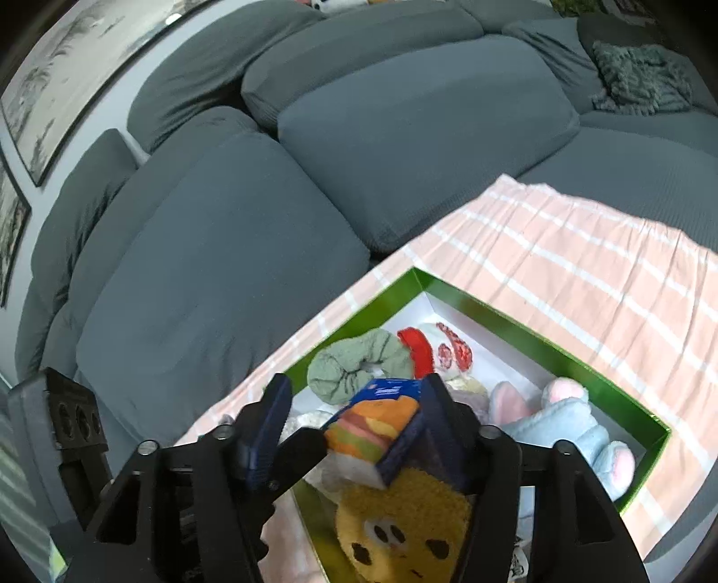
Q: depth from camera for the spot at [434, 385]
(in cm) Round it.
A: 10
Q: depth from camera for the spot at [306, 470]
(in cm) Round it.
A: 11
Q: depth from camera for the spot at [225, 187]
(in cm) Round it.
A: 37
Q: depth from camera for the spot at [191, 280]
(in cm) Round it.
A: 38
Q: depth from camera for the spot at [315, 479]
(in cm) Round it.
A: 17
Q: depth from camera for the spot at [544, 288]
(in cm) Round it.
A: 24
